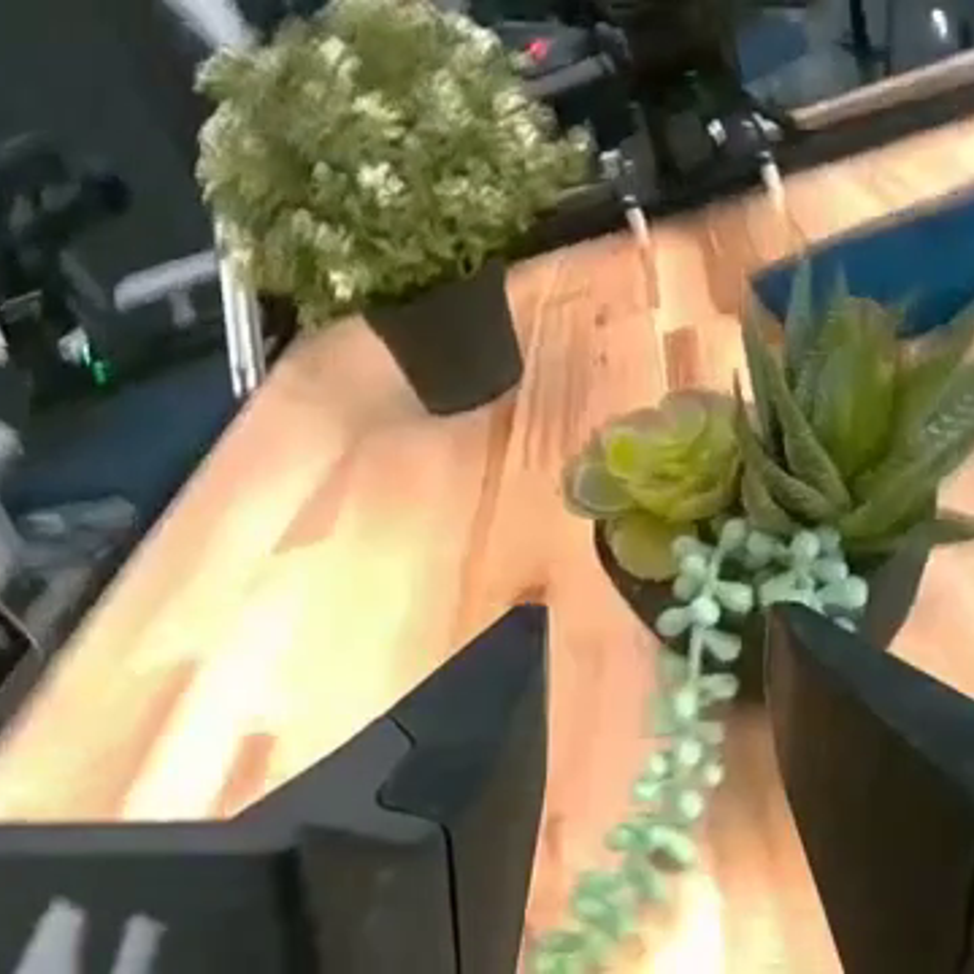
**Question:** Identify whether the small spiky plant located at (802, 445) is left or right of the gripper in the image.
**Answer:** right

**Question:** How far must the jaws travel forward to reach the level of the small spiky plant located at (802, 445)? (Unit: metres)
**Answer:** about 0.107 metres

